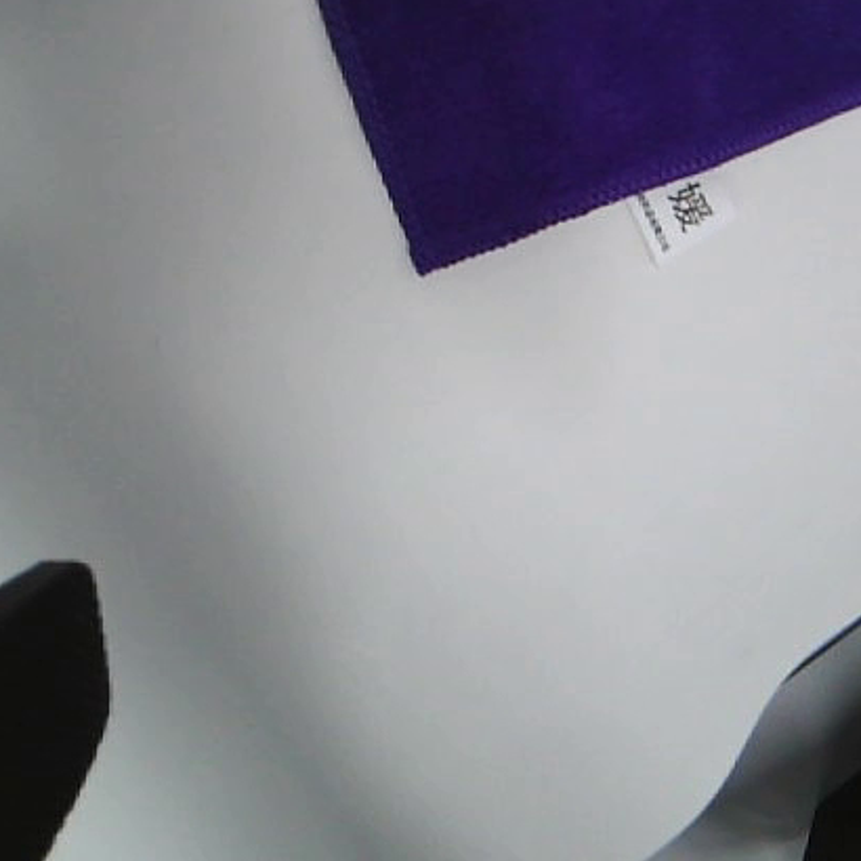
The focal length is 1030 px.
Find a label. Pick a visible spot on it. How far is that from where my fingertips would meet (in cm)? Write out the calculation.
Where the fingertips would meet: at (520, 633), depth ≈ 12.1 cm
Label: at (685, 213), depth ≈ 26.1 cm
Ahead = object depth - fingertip depth = 26.1 - 12.1 = 14.0 cm
Right of the fingertips ≈ 4.2 cm
Down from the fingertips ≈ -6.9 cm
Distance = √(ahead² + right² + down²) = √(14.0² + 4.2² + (-6.9)²) = 16.2 cm
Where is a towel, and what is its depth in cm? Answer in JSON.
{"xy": [551, 61], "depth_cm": 23.8}
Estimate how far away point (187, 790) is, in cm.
25.1
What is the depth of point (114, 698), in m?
0.239
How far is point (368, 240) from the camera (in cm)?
23.3
